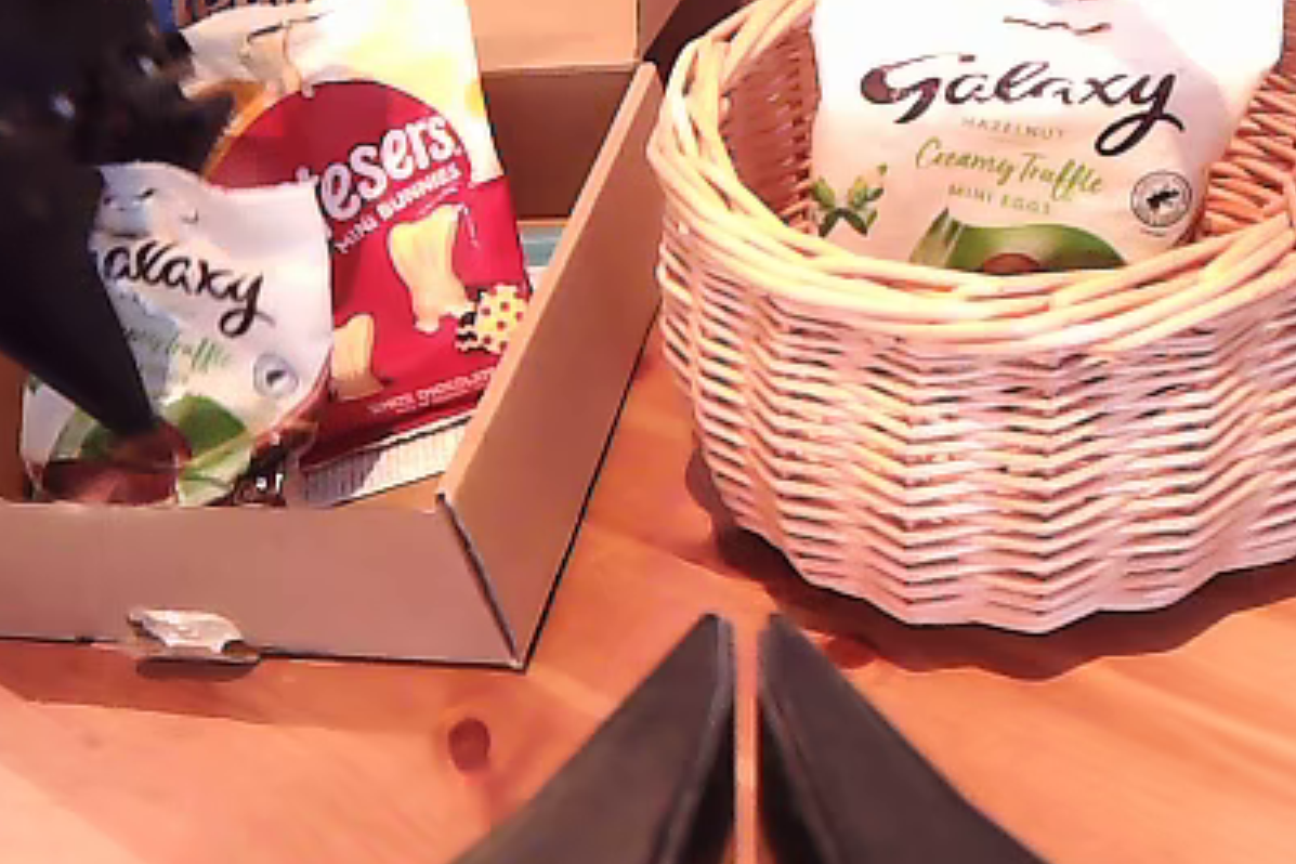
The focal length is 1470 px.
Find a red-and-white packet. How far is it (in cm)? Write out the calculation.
Location: (362, 108)
Edge pixels: (308, 1), (446, 418)
Apparent size = √((446 - 308)² + (418 - 1)²) = 439 px
True size ≈ 13.8 cm
Distance = focal length × true size / apparent size = 1470 × 13.8 / 439 = 46.2 cm
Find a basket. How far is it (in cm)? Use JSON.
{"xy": [1047, 449], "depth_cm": 30.9}
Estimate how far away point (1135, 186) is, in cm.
33.3
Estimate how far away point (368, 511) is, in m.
0.352
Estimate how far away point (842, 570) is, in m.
0.361
